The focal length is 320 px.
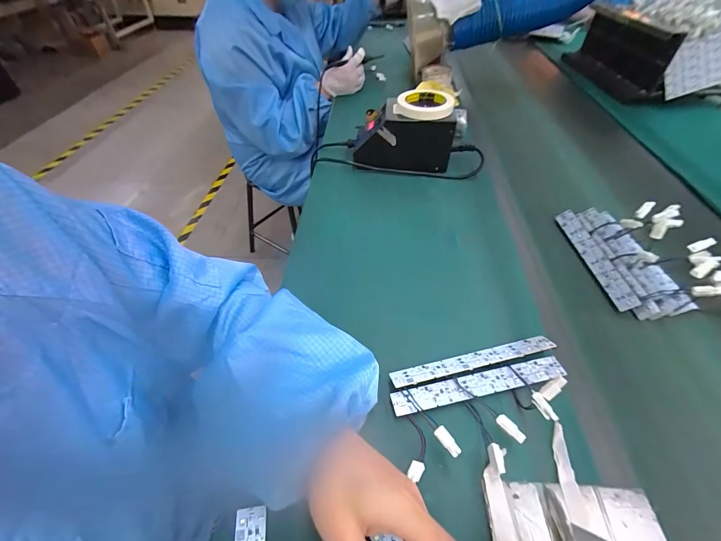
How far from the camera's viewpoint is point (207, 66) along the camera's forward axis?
903mm

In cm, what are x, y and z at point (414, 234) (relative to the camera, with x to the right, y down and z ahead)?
(12.5, -8.2, 73.1)

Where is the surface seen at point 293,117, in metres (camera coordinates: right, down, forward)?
(-0.193, -0.440, 0.918)

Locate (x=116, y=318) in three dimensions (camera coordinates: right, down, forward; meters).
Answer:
(-0.215, 0.042, 0.281)

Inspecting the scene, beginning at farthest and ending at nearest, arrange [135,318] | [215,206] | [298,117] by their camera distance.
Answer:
[215,206]
[298,117]
[135,318]

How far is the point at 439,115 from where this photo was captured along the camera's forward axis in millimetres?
552

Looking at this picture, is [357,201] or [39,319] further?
[357,201]

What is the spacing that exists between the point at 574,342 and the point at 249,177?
1081 millimetres

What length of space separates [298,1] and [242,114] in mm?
500

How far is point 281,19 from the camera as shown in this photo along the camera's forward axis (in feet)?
3.059

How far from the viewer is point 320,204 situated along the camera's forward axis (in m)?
0.728

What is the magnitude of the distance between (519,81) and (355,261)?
0.774m

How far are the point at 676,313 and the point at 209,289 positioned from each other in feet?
1.872

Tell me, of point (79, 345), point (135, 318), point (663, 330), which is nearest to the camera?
point (79, 345)

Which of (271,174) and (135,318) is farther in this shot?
(271,174)

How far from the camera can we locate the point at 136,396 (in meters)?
0.313

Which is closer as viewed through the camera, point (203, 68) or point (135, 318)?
point (135, 318)

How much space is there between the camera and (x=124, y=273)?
282 mm

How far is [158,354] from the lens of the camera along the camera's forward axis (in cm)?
33.9

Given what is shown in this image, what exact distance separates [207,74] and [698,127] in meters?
1.202

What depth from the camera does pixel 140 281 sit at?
295mm

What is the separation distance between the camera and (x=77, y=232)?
0.247 metres

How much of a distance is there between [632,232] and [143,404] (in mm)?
686
